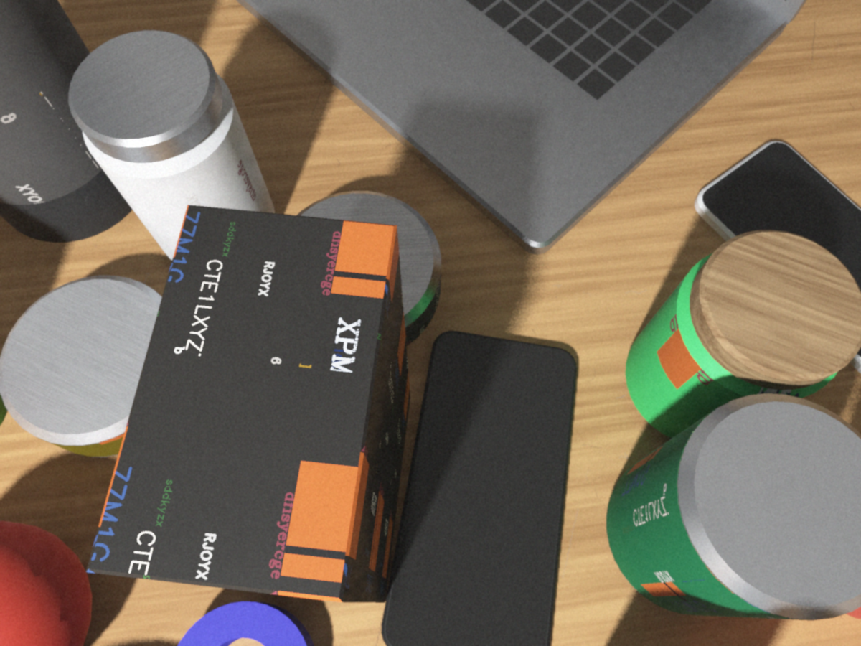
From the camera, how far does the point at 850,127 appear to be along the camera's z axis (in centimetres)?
42.0

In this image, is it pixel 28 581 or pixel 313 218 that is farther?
pixel 28 581

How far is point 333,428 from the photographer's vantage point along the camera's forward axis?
0.171 m

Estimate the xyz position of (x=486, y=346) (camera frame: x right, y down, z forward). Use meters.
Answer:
(0.028, 0.012, 0.358)

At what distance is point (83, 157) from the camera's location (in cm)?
34.4

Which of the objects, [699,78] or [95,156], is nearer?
[95,156]

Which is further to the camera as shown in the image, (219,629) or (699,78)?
(699,78)

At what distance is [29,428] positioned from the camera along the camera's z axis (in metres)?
0.316

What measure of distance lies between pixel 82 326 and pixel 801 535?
0.312 meters

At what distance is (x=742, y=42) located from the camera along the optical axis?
0.428 metres

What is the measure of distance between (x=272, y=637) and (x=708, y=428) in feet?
0.649

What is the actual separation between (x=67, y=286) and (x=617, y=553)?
0.947ft

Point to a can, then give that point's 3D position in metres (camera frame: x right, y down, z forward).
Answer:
(746, 514), at (0.103, 0.062, 0.228)

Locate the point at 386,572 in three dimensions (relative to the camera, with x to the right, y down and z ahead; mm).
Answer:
(-19, 109, 306)

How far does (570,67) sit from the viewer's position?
0.419m

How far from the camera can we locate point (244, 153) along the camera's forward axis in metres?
0.323

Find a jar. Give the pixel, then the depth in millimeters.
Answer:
(165, 130), 276 millimeters

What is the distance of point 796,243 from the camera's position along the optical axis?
0.272 m

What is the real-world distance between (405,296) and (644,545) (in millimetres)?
153
